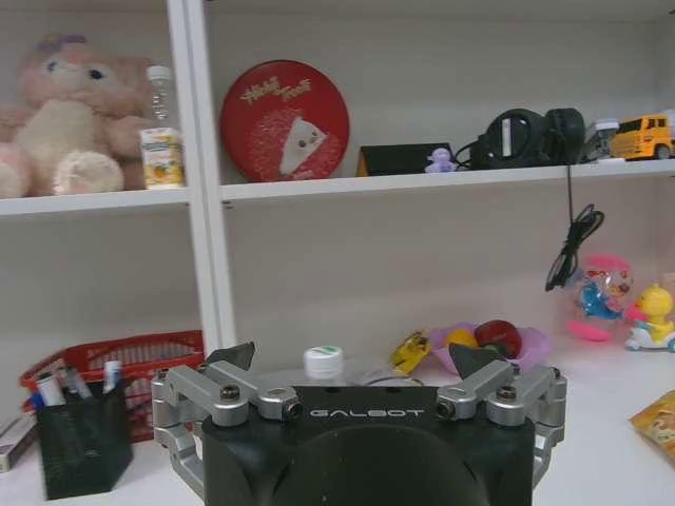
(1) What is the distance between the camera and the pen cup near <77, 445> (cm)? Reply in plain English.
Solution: The pen cup near <77, 445> lies at roughly 46.3 centimeters from the camera.
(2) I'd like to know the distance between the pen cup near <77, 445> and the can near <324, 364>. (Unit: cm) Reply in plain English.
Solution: The pen cup near <77, 445> and the can near <324, 364> sit about 32.9 centimeters from each other.
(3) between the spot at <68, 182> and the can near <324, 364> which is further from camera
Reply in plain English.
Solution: Of the spot at <68, 182> and the can near <324, 364>, the one sitting further away is the spot at <68, 182>.
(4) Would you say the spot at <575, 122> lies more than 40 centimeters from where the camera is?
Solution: Yes.
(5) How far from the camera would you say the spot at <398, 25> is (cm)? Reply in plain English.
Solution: The z-distance from the camera to the spot at <398, 25> is 78.2 centimeters.
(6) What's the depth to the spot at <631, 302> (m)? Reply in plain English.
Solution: In camera coordinates, the spot at <631, 302> has a depth of 0.809 meters.
